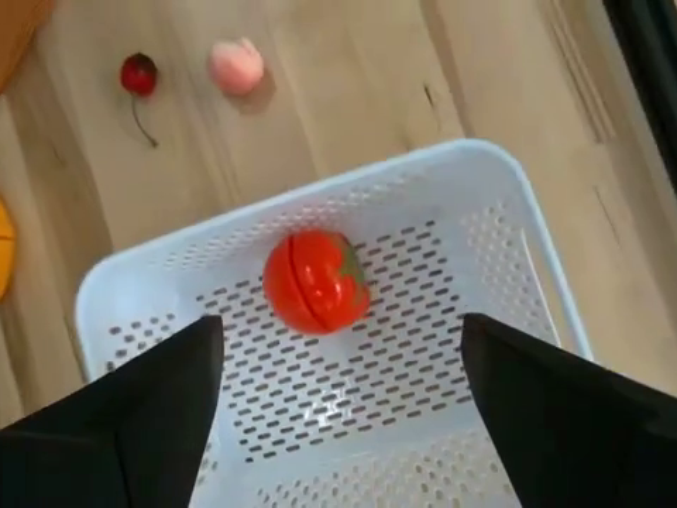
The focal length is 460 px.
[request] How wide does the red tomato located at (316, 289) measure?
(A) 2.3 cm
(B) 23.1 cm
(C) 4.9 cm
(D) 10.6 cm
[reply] C
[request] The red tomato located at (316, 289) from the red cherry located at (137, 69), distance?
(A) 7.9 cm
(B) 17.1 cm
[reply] B
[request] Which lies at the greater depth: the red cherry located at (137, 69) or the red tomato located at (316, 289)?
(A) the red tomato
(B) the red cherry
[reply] B
